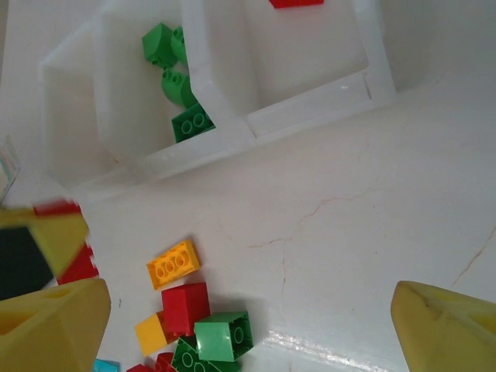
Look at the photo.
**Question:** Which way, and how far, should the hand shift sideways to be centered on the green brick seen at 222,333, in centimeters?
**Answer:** left 2.2

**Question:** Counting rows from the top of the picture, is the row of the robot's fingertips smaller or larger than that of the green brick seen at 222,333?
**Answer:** smaller

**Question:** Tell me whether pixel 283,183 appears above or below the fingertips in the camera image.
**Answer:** above

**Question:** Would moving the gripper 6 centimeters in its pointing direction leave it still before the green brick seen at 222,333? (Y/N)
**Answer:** Y

